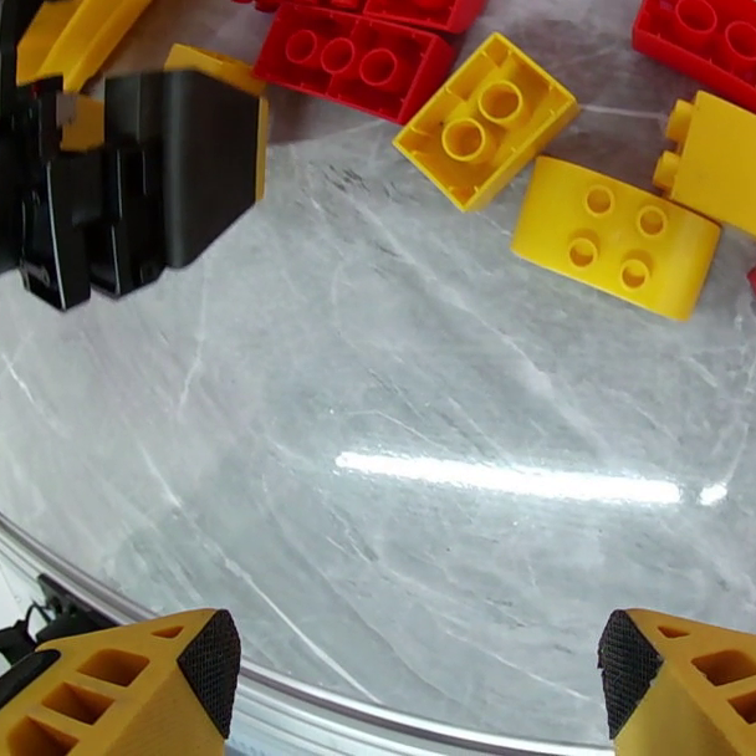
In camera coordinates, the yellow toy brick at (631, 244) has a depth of 13.5cm.
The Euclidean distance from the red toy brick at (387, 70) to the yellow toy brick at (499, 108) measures 4.0cm.
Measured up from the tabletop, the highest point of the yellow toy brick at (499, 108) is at 2.4cm.
